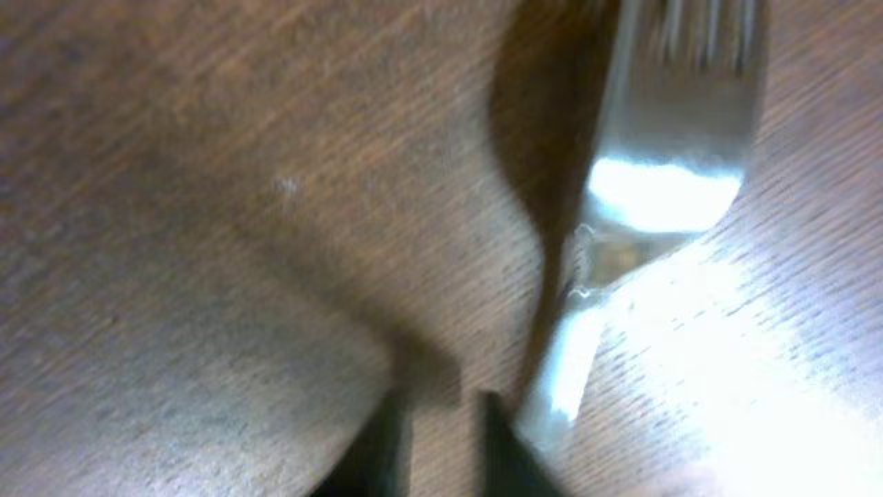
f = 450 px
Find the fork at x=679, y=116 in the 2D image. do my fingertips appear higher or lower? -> In the 2D image, the fingertips appear lower than the fork at x=679, y=116.
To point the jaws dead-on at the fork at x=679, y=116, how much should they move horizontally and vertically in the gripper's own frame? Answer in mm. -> To line the gripper up with the fork at x=679, y=116 in its own frame, it should move 43 mm to the right and 59 mm up.
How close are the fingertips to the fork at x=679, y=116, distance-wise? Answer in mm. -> From the fingertips, the distance to the fork at x=679, y=116 comes to 74 mm.
